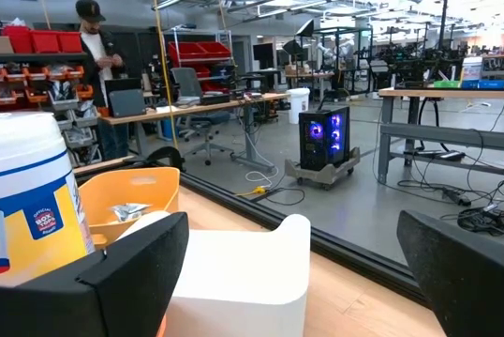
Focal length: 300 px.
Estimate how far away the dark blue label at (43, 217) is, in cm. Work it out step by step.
Real size ≈ 2.0 cm
Opposite edges: (37, 200), (49, 234)
Size in the image = √((49 - 37)² + (234 - 200)²) = 36 px
Depth = focal length · real size / size in the image = 300 · 2.0 / 36 = 16.7 cm
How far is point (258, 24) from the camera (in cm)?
481.2
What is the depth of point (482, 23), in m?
3.68
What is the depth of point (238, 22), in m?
4.74
